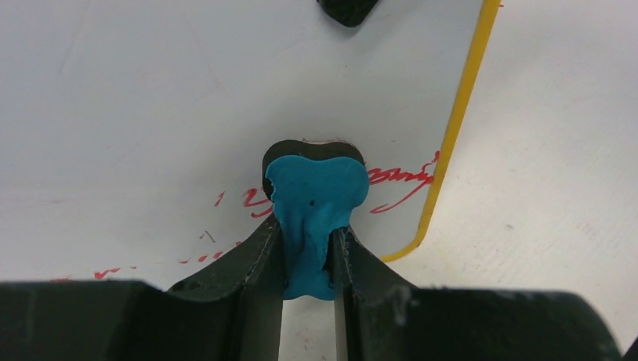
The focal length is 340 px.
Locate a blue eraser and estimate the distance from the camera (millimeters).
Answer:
(316, 207), 121 millimeters

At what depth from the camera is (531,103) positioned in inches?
10.24

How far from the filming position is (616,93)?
27.0cm

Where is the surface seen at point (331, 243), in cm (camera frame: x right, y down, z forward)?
(0.5, 2.3, 12.7)

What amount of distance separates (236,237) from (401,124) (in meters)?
0.087

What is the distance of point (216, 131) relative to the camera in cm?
11.4

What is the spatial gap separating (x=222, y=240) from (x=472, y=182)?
0.558ft

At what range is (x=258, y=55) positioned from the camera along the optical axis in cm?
10.0

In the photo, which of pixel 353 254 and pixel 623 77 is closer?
pixel 353 254

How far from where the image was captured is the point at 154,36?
0.300ft

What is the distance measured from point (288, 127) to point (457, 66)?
63 mm

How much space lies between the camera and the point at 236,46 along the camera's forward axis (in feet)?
0.318

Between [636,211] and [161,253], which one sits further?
[636,211]

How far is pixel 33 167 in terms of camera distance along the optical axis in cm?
11.0

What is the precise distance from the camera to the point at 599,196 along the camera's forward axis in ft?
0.767

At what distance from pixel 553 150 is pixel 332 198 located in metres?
0.211

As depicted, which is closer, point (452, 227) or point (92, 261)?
point (92, 261)

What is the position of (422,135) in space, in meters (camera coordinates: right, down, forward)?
(0.042, -0.018, 0.137)
